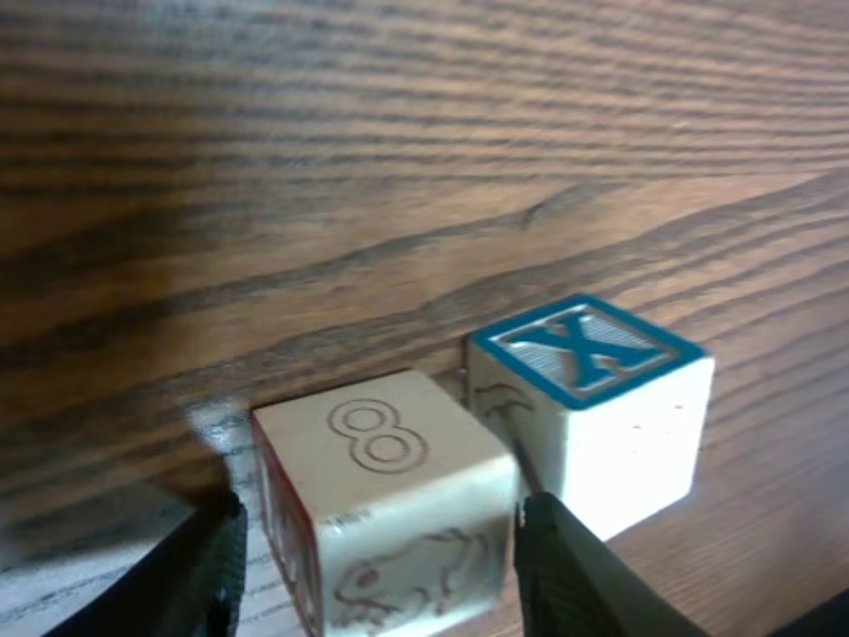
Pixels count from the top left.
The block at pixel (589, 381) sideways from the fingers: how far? 1.4 in right
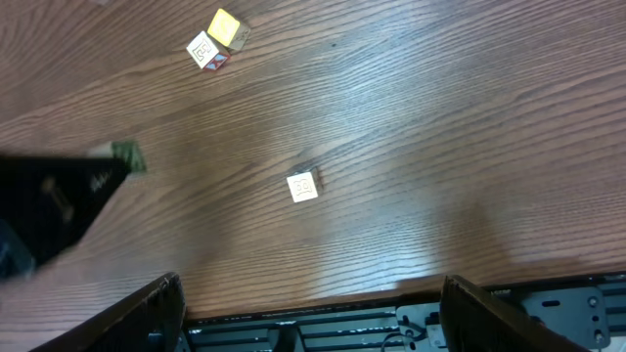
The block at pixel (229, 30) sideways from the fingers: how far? 3.5 in left
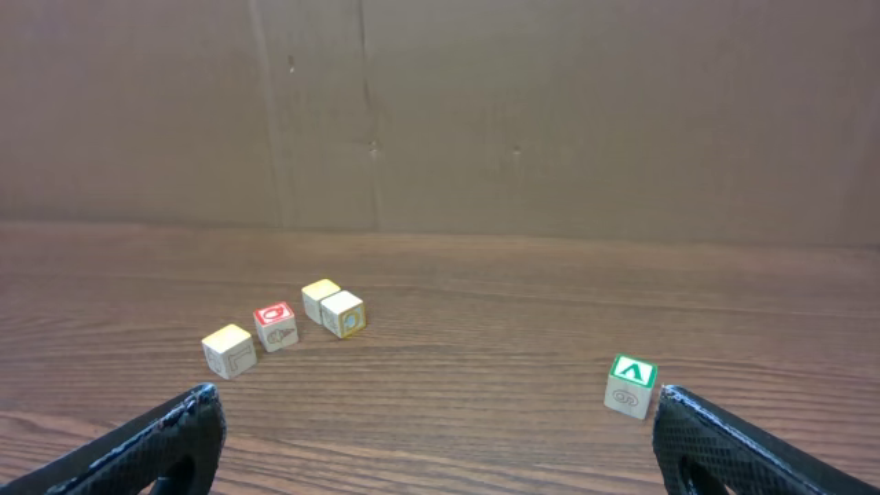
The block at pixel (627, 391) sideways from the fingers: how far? 5.5 in right
